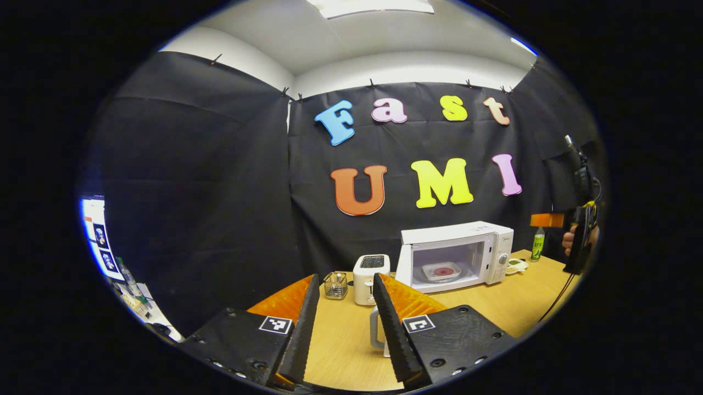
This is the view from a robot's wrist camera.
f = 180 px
Operator: Estimate how far from the lens the spot at (375, 135) is. [centimetres] Return JSON.
Robot: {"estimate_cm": 97.4}
Operator: Estimate how far from the lens the spot at (336, 102) is. [centimetres] Return JSON.
Robot: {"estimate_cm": 102.6}
Operator: Estimate how far from the lens the spot at (259, 135) is. [centimetres] Return JSON.
Robot: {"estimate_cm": 79.9}
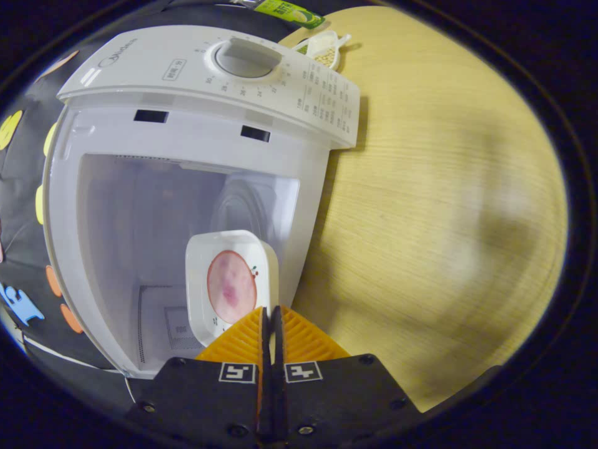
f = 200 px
Operator: Estimate how far from the lens the spot at (284, 196) is. [centimetres] Return JSON.
Robot: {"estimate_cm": 19.2}
Operator: Estimate how far from the lens the spot at (161, 309) is. [centimetres] Return JSON.
Robot: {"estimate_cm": 28.4}
Operator: Estimate how far from the lens the spot at (208, 357) is. [centimetres] Return JSON.
Robot: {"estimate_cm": 6.7}
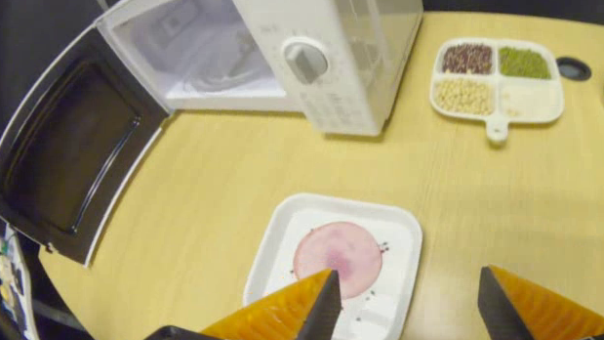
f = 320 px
Operator: Estimate how far from the lens the spot at (532, 21) is. [centimetres] Return JSON.
Robot: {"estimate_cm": 37.6}
Operator: Estimate how far from the lens the spot at (354, 44) is. [centimetres] Return JSON.
Robot: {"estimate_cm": 25.2}
Operator: Estimate how far from the lens the spot at (476, 259) is. [centimetres] Return JSON.
Robot: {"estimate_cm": 24.0}
